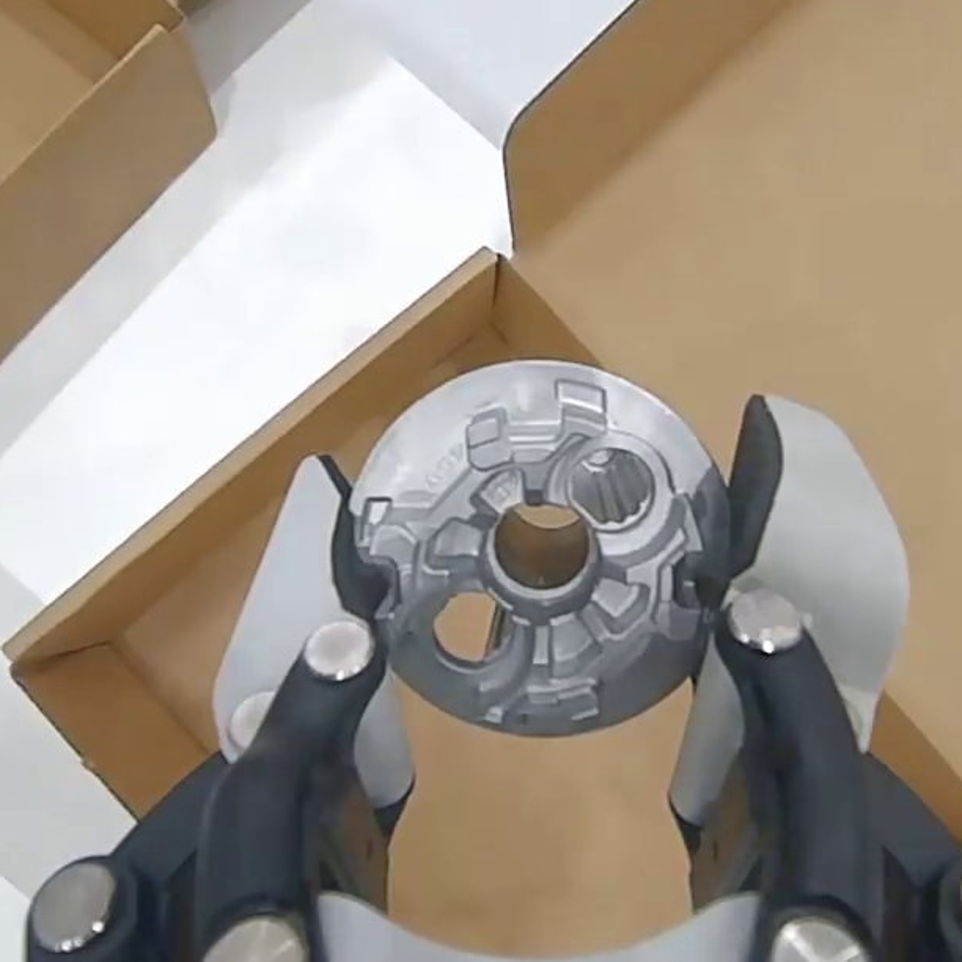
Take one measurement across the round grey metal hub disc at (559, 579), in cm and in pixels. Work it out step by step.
Actual size ≈ 5.7 cm
Edge pixels: (497, 367), (602, 726)
Size in the image = √((602 − 497)² + (726 − 367)²) = 374 px
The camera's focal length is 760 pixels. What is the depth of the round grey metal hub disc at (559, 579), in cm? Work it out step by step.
Depth = focal length × actual size / size in the image = 760 × 5.7 / 374 = 11.6 cm
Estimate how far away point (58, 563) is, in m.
0.296
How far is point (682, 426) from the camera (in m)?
0.113
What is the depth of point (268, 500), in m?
0.296
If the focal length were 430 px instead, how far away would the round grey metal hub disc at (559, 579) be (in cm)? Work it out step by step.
Depth = focal length × actual size / size in the image = 430 × 5.7 / 374 = 6.6 cm
